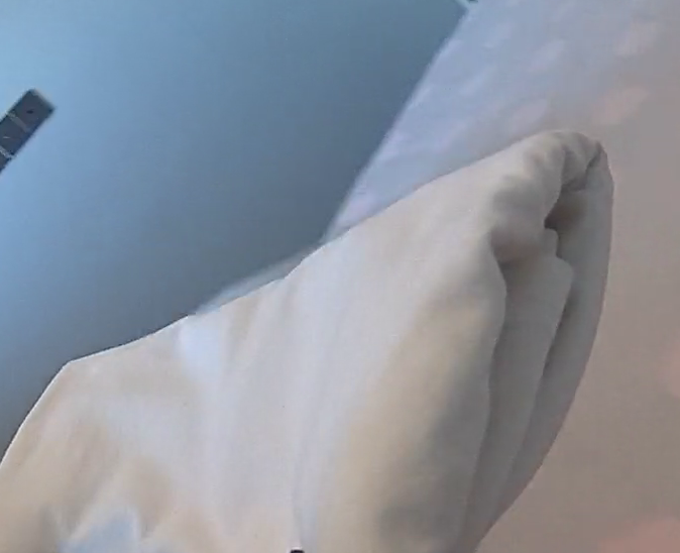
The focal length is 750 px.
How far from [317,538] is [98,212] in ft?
6.122

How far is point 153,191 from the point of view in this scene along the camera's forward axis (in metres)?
1.961

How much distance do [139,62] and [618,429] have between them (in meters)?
1.836

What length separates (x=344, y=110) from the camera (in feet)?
7.809

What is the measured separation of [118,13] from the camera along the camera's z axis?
1989 millimetres

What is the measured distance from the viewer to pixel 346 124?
7.795 ft

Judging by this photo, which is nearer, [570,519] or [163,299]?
[570,519]

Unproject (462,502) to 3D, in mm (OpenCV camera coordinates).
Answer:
(18, 33, 106)

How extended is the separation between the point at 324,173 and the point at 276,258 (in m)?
0.334

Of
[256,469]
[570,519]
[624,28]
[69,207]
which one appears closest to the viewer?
[256,469]

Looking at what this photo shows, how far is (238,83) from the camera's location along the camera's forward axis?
85.60 inches

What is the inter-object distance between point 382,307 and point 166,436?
0.071 m

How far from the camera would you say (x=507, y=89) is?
107.0 centimetres

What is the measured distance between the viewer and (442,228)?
0.416ft

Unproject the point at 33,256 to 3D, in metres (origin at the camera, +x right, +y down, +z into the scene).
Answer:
(-0.746, -0.066, 1.747)

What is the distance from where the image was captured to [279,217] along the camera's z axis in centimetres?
216.6

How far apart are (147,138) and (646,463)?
5.778 feet

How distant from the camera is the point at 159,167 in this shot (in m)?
1.980

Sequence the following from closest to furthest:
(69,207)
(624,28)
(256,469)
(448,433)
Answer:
1. (448,433)
2. (256,469)
3. (624,28)
4. (69,207)

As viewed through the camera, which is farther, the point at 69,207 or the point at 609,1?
the point at 69,207

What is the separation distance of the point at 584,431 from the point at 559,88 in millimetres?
573

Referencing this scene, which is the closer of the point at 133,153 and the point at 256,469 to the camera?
the point at 256,469

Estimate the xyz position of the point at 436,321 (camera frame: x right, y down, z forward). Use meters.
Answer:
(0.015, 0.007, 0.117)
